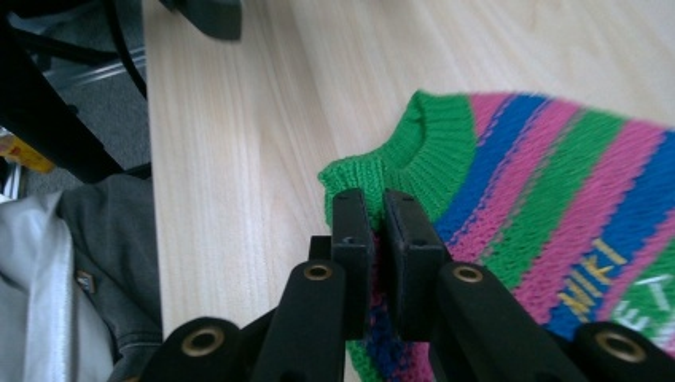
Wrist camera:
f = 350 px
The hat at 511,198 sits 14.3 centimetres from the camera.
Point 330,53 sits 21.9 centimetres from the camera.
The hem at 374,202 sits 11.2 centimetres from the camera.
